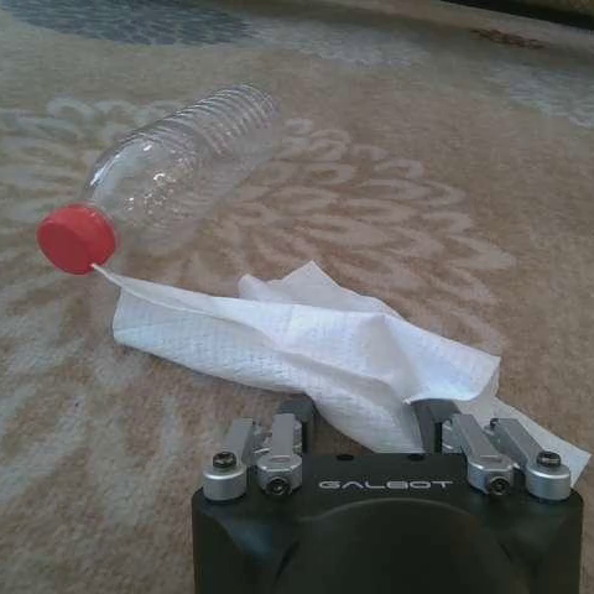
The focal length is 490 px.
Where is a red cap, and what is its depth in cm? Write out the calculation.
Location: (74, 235)
Edges: (48, 259), (105, 216)
Apparent size = sqrt((105 - 48)^2 + (259 - 216)^2) = 71 px
Real size ≈ 3.4 cm
Distance = focal length * real size / apparent size = 490 * 3.4 / 71 = 23.5 cm
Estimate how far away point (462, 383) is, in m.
0.206
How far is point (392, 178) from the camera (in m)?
0.427
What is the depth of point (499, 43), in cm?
110.7
